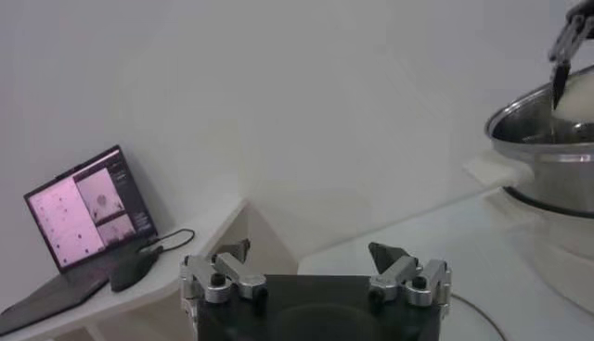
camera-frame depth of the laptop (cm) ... 81.8
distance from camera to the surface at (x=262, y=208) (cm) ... 77.0
